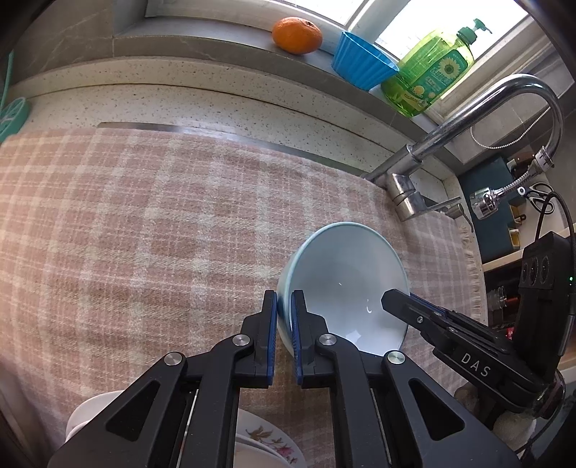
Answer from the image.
The surface at (277, 146) sits 27.6 centimetres from the camera.
In the real scene, the surface at (275, 319) and the surface at (342, 106) are separated by 35.1 centimetres, point to point.
The estimated depth of the surface at (260, 427) from the camera is 11.3 centimetres.
The distance between the camera and the surface at (259, 422) comes out to 11.5 centimetres.
